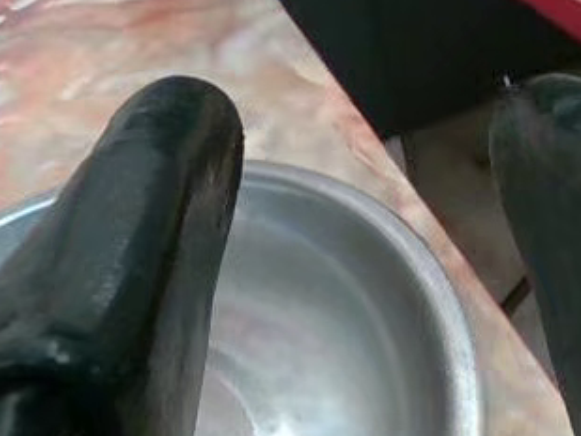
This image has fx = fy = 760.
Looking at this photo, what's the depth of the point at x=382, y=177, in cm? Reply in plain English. It's about 25.2 cm away.
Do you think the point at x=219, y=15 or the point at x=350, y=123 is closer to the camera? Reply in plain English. That's the point at x=350, y=123.
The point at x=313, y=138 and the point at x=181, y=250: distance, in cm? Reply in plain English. approx 22.2 cm
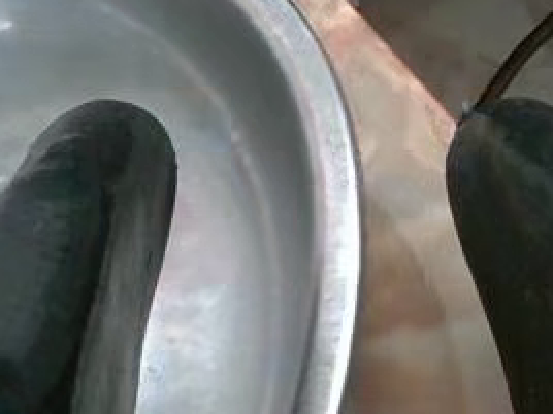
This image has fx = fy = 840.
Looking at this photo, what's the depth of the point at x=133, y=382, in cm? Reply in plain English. It's about 9.0 cm away.
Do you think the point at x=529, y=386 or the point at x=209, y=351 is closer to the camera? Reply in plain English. That's the point at x=529, y=386.
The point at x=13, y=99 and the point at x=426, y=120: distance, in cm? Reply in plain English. approx 10.0 cm
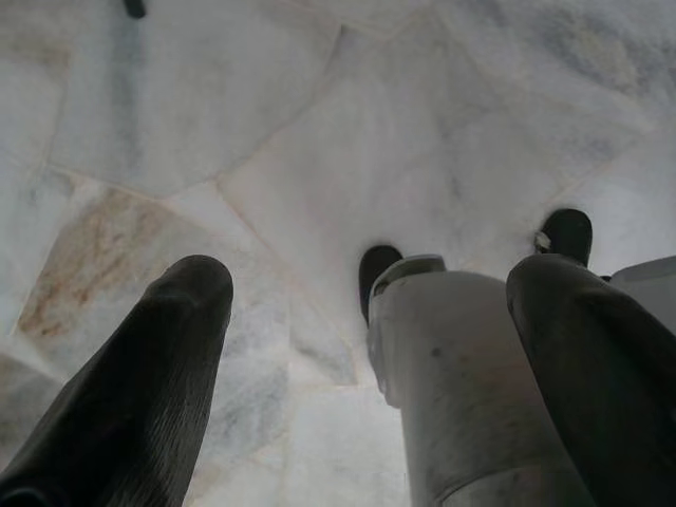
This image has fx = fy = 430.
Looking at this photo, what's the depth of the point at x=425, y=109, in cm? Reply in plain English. It's about 54.4 cm away.
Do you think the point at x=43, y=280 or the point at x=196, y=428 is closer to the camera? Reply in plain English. That's the point at x=196, y=428.
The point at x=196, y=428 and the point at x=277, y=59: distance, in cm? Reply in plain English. approx 54.5 cm
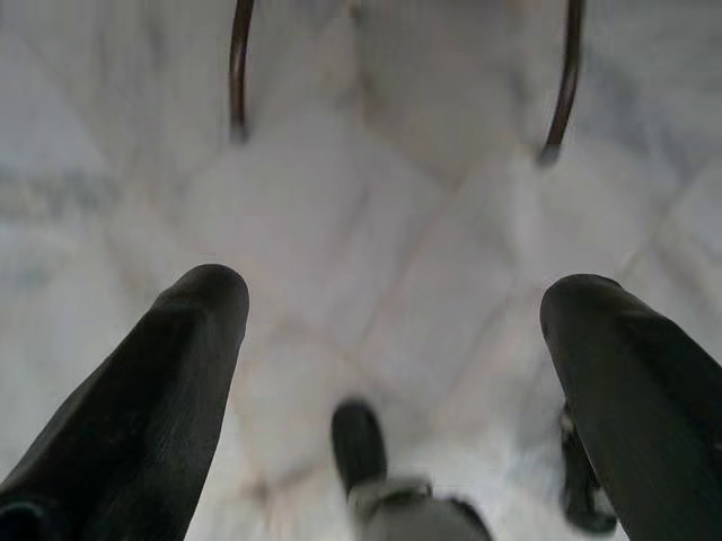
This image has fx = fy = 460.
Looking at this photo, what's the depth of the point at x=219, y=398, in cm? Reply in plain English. It's about 8.1 cm away.
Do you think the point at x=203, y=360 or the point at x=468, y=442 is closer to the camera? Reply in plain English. That's the point at x=203, y=360.
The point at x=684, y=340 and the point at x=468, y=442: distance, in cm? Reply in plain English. approx 50.5 cm
